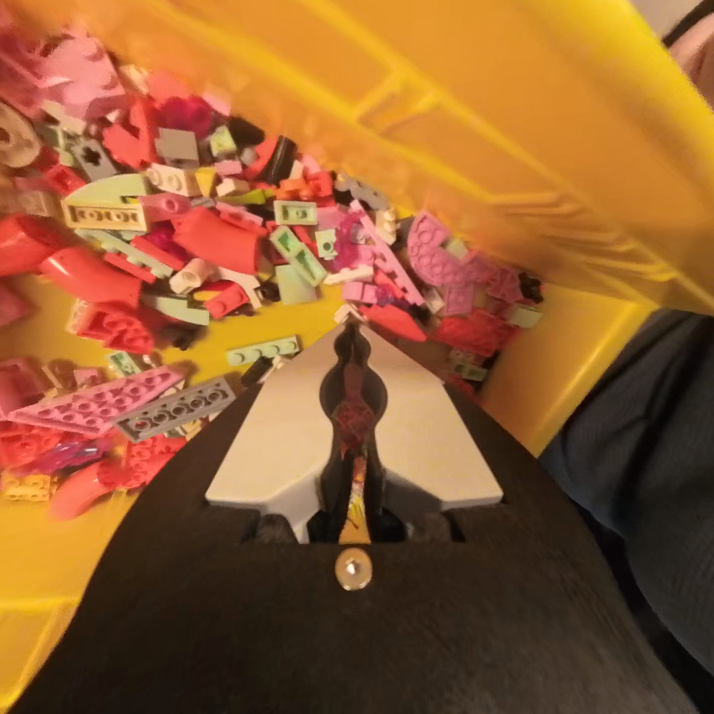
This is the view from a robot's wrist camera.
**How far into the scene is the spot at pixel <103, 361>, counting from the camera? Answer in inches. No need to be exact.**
Roughly 5in from the viewpoint.

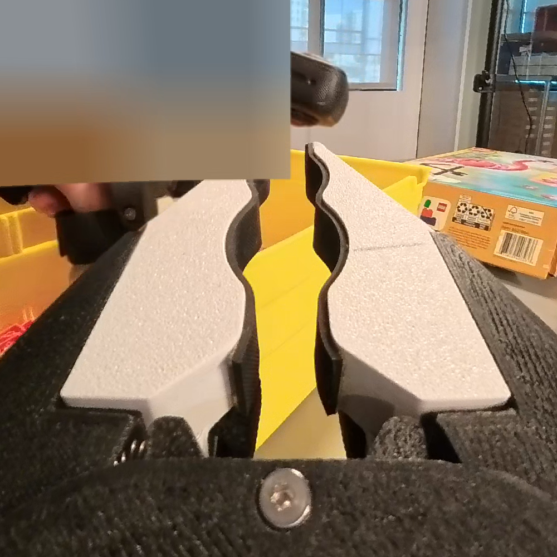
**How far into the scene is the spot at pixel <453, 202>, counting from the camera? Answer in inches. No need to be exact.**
Roughly 16in from the viewpoint.

